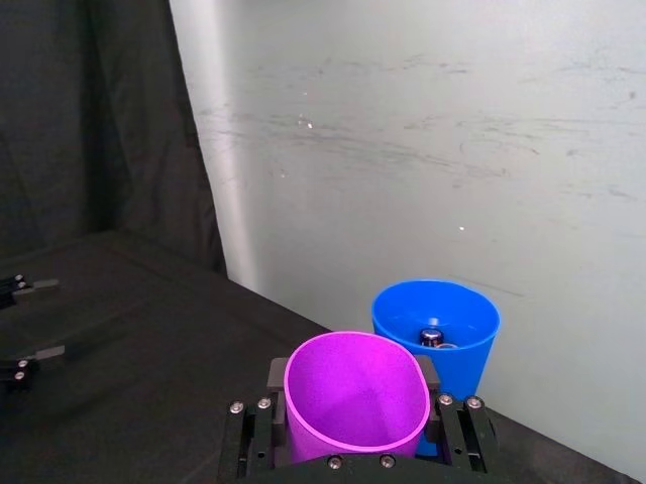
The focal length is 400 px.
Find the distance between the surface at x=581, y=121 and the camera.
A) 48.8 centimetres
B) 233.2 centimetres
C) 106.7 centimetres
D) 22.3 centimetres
A) 48.8 centimetres
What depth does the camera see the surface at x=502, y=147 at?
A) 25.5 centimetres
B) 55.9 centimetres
B) 55.9 centimetres
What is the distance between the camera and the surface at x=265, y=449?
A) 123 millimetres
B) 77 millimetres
A) 123 millimetres
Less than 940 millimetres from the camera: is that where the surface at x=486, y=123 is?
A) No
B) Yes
B) Yes
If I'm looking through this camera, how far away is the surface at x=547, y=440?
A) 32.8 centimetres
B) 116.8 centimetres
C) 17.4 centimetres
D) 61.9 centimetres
A) 32.8 centimetres
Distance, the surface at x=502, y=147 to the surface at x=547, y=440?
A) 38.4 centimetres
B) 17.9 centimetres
A) 38.4 centimetres
